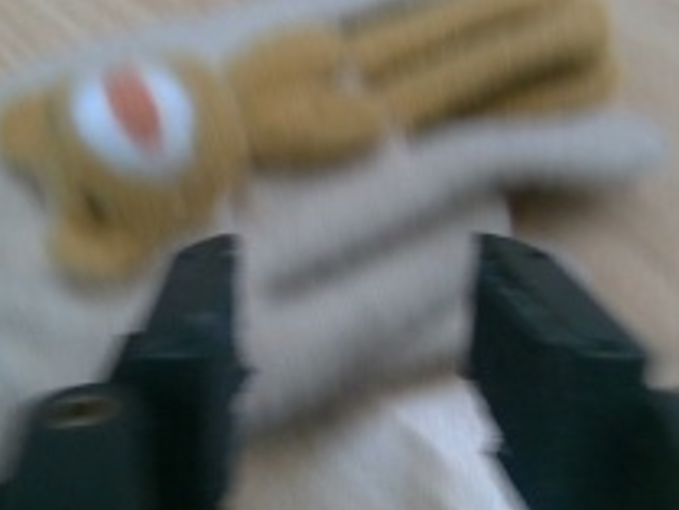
Query: distance from camera to the point at (167, 456)? A rough figure will do.
Result: Approximately 3 in
Query: Find the distance between the point at (167, 456) and the point at (479, 82). A rough figure will do.
Result: Approximately 5 in
Query: Less than 9.4 in from the camera: is that where the point at (274, 255) is? Answer yes or no.
Result: Yes
Query: Along the viewing direction, how far away is the point at (479, 82)? A rough figure will do.
Result: Approximately 7 in
Query: the depth at the point at (566, 235)? A rough figure will do.
Result: Approximately 7 in
Query: What's the camera depth reading for the point at (316, 209)? A rough figure will do.
Result: Approximately 6 in
Query: Need depth of the point at (154, 141) from the camera. A rough figure will do.
Result: Approximately 6 in
Query: What depth does the camera see the point at (527, 121) at? A rough figure will do.
Result: Approximately 7 in
